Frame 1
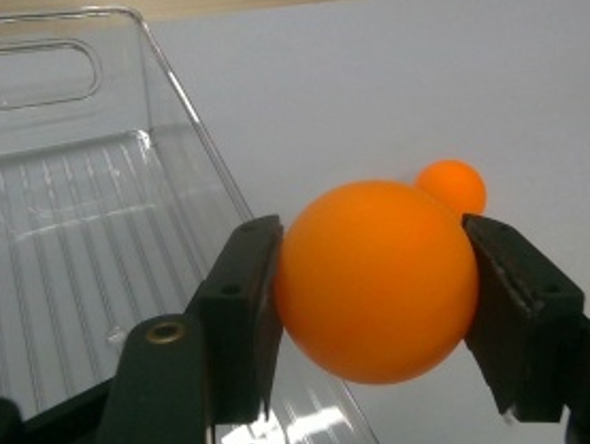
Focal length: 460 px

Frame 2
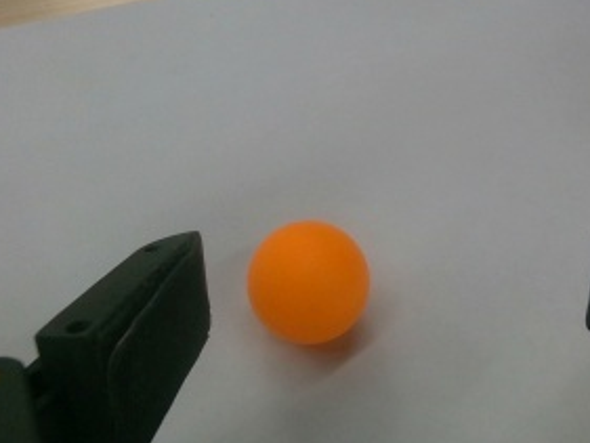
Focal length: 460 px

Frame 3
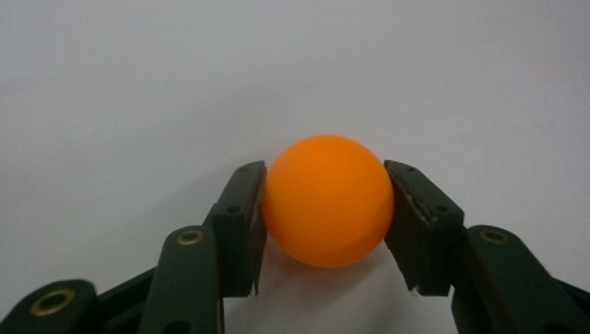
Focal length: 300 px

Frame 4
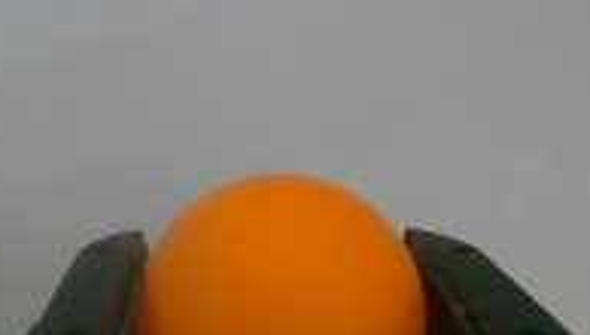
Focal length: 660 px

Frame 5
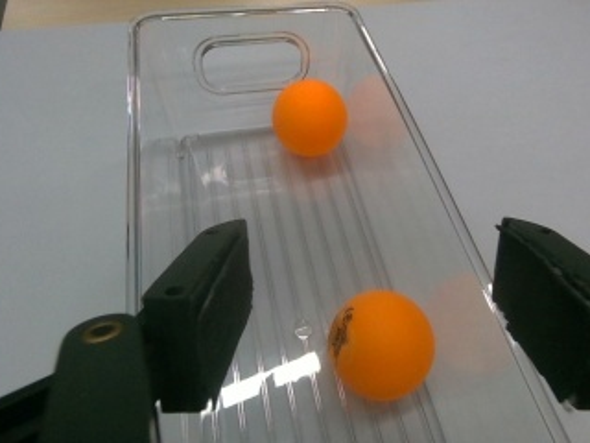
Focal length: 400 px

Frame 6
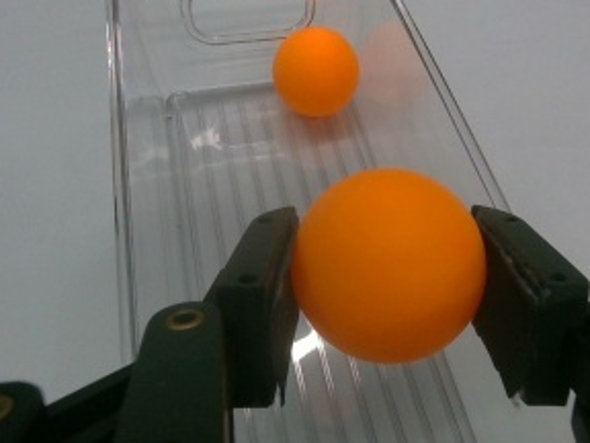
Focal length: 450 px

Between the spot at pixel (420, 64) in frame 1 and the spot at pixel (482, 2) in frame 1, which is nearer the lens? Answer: spot at pixel (420, 64) in frame 1
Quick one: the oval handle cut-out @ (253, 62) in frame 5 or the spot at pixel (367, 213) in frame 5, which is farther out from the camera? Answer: oval handle cut-out @ (253, 62) in frame 5
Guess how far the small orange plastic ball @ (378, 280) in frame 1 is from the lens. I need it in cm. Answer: 6.9
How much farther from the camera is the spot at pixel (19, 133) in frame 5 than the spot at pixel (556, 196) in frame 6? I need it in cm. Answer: 3.2
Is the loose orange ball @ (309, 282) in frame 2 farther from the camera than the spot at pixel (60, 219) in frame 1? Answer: No.
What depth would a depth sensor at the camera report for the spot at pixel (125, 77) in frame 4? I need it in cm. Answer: 22.4
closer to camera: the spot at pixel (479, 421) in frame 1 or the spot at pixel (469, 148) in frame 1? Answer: spot at pixel (479, 421) in frame 1
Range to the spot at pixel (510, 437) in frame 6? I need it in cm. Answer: 15.5
